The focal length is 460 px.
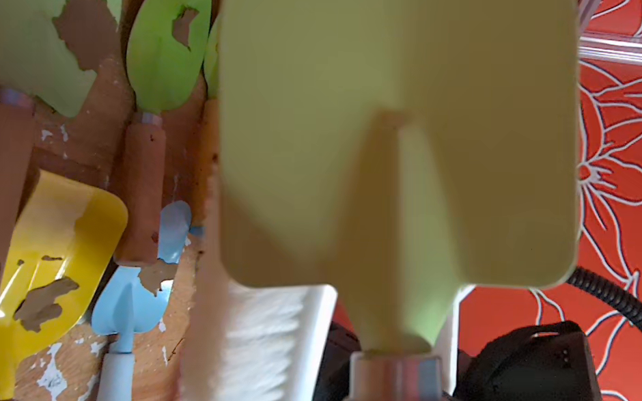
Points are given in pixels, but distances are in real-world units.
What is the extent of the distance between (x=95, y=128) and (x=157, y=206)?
0.052 meters

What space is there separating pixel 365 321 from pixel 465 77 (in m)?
0.044

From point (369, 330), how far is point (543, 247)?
0.034 m

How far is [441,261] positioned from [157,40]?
0.289 meters

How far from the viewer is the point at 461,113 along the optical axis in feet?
0.259

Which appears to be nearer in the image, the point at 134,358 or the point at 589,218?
the point at 134,358

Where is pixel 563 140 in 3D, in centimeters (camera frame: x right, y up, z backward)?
(4.4, 1.0, -7.7)

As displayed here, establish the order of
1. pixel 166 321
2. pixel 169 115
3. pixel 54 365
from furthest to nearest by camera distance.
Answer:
pixel 166 321 > pixel 169 115 > pixel 54 365

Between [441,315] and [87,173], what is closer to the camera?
[441,315]

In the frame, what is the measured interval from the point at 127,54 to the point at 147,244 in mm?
107

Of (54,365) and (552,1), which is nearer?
(552,1)

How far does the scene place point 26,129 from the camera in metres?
0.221

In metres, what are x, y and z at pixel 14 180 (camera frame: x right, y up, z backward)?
(-0.124, 0.007, -0.211)

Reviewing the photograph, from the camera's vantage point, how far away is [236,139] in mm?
83

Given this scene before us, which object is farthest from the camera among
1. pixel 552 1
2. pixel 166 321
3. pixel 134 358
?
pixel 166 321

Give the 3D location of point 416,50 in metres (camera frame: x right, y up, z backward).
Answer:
(0.017, 0.024, -0.080)

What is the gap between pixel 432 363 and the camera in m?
0.074

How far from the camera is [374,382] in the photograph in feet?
0.238

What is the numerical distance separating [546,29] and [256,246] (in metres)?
0.063

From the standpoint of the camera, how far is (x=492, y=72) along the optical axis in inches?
3.09

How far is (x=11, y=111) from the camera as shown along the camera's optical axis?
216 millimetres

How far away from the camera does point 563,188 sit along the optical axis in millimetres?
77

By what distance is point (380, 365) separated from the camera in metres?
0.073
